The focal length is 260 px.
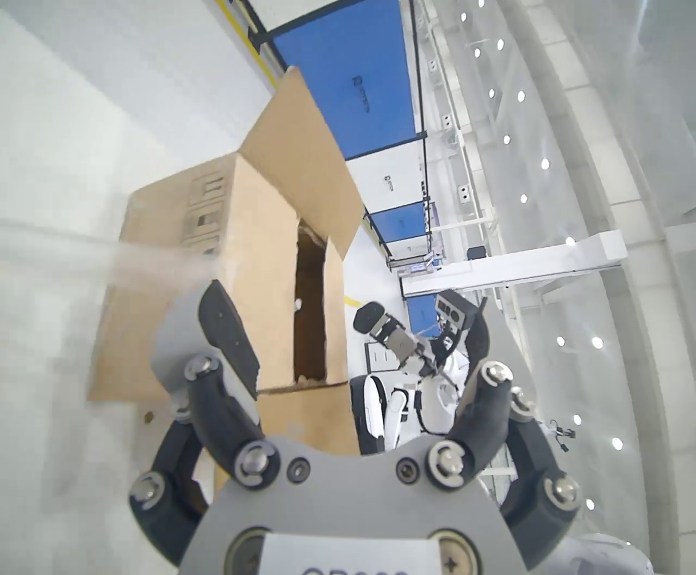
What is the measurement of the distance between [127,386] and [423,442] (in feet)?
0.88

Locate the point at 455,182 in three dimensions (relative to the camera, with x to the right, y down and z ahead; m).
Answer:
(2.566, -2.659, 6.485)

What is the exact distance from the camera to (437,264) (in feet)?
22.17

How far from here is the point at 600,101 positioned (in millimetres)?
4798

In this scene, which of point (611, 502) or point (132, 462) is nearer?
point (132, 462)

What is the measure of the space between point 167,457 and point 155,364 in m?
0.03

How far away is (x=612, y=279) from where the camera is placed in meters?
5.61

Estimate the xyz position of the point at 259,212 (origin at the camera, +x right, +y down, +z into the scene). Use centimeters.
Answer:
(-10.0, -8.0, 27.1)

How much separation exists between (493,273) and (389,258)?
2.52 m

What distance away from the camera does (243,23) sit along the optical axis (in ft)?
5.46

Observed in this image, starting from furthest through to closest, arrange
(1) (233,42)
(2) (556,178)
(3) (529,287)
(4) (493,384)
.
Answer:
(3) (529,287) → (2) (556,178) → (1) (233,42) → (4) (493,384)

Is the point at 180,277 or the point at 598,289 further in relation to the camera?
the point at 598,289

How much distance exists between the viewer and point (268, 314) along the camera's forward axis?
0.864ft

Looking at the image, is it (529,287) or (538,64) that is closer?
(538,64)

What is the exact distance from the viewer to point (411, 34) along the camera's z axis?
1882mm

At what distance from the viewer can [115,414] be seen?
25.4cm

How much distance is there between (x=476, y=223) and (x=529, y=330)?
3.33m

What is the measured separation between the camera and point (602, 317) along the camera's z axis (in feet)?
19.24

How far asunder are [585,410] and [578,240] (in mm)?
4418

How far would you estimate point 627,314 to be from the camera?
5293 millimetres

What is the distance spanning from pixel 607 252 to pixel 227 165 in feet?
24.54

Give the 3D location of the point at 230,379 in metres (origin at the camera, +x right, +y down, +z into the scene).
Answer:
(-0.037, 0.027, 0.076)

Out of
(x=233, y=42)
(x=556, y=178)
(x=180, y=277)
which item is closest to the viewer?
(x=180, y=277)
